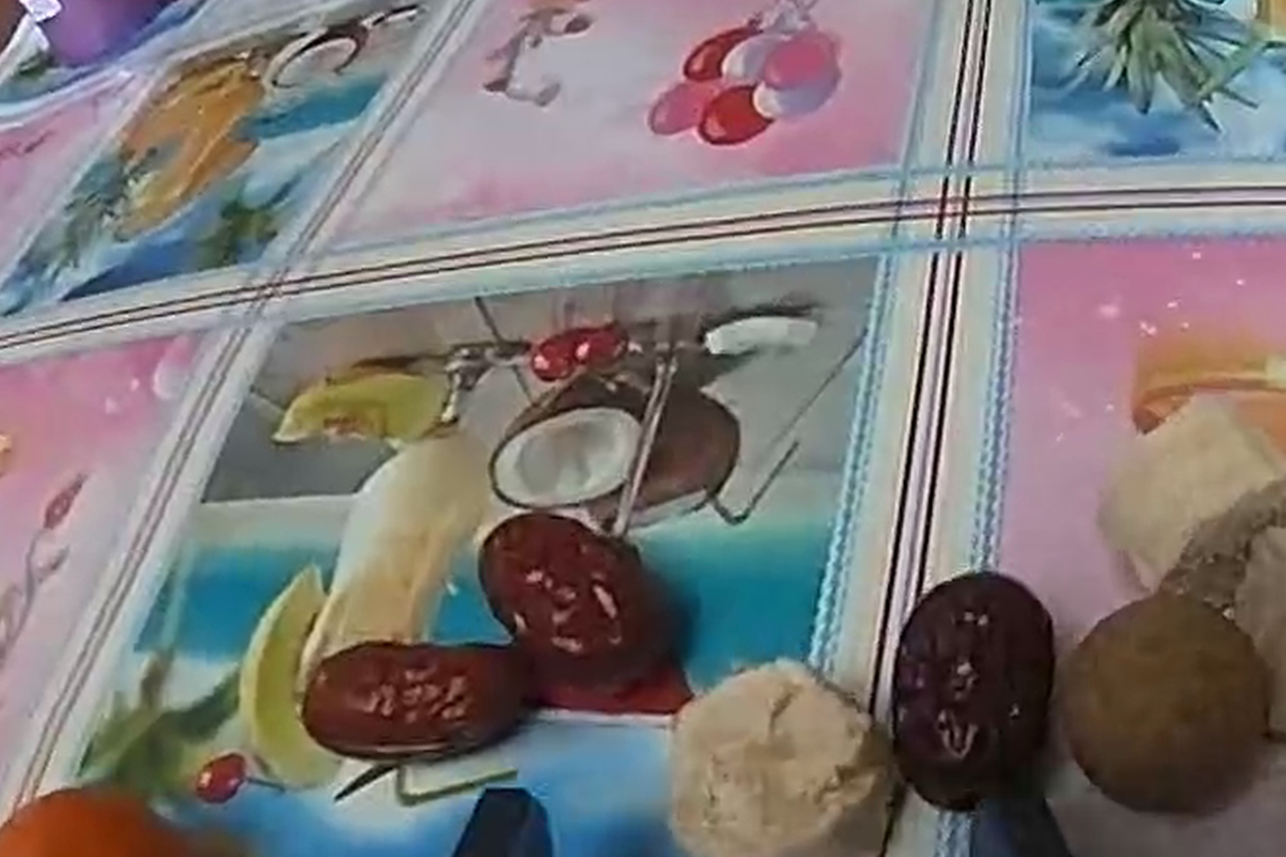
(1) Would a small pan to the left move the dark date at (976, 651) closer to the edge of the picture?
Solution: yes
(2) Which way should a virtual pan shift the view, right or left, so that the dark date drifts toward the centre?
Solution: right
